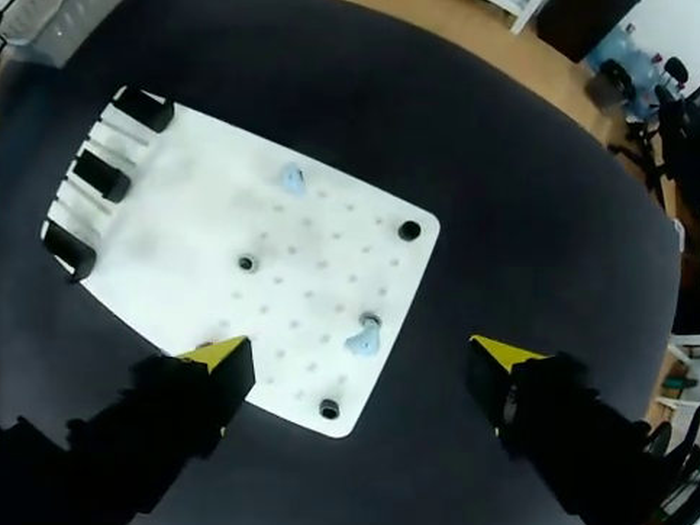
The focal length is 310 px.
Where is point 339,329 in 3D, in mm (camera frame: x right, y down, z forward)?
(-6, 41, 184)

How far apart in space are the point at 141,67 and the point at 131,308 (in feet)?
0.718

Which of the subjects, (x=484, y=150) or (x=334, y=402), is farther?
(x=484, y=150)

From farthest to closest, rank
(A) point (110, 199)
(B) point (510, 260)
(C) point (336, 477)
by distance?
(B) point (510, 260)
(C) point (336, 477)
(A) point (110, 199)

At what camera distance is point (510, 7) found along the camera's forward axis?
3.366 ft

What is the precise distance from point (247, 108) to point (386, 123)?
10.6 cm

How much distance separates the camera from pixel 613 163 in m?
0.228

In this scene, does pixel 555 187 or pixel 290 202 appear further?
pixel 555 187

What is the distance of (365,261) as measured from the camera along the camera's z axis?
0.191 m

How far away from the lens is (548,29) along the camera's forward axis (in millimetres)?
1099

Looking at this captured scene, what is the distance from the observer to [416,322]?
0.192 meters

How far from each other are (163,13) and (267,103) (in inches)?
8.37

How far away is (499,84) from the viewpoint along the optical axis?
0.733 feet

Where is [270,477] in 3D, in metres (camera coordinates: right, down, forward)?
(-0.058, 0.151, 0.170)

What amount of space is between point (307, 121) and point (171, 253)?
132 millimetres

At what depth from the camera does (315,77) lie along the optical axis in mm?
208

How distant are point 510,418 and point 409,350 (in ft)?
0.396

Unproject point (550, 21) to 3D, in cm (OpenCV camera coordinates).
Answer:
(112.4, -135.7, 104.9)

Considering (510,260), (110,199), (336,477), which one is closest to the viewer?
(110,199)

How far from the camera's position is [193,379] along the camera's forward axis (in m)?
0.067

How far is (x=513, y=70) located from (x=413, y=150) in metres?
1.414

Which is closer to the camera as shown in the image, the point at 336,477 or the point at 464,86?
the point at 336,477

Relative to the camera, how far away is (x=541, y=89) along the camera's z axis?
109.6 cm
